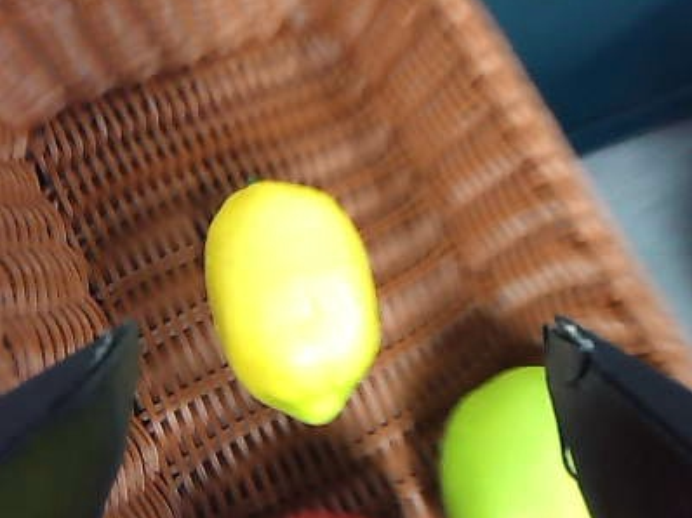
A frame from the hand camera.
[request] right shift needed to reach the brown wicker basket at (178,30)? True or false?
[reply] False
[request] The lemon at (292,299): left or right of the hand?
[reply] left
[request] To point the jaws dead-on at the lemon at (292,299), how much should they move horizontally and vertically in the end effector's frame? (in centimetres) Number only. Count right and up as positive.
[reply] [-1.6, -4.4]
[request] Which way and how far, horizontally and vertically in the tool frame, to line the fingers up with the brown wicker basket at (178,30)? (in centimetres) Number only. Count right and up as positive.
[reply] [-6.5, 2.1]
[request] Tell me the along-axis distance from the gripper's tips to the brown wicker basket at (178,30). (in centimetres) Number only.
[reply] 19.5
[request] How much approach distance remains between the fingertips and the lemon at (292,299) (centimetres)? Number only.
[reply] 9.7
